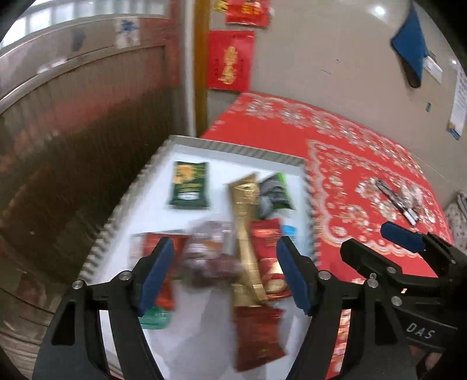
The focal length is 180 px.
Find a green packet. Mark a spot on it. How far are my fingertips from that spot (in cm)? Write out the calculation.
Where the fingertips would meet: pixel (224, 238), depth ≈ 13.1 cm
Green packet: pixel (189, 184), depth ≈ 24.6 cm
Ahead = object depth - fingertip depth = 24.6 - 13.1 = 11.5 cm
Right of the fingertips ≈ -4.8 cm
Down from the fingertips ≈ -4.5 cm
Straight-line distance = √(ahead² + right² + down²) = √(11.5² + (-4.8)² + (-4.5)²) = 13.2 cm
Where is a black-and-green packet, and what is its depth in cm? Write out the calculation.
Position in the image: (275, 193)
Edge pixels: (264, 179), (275, 212)
Apparent span = √((275 - 264)² + (212 - 179)²) = 35 px
Actual span ≈ 4.4 cm
Distance = focal length · actual span / apparent span = 180 · 4.4 / 35 = 22.6 cm
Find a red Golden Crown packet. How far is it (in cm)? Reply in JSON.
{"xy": [266, 257], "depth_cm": 15.8}
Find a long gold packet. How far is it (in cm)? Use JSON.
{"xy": [245, 227], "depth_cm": 17.9}
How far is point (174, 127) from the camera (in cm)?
63.8
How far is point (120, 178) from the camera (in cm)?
42.7
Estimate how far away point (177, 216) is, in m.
0.221
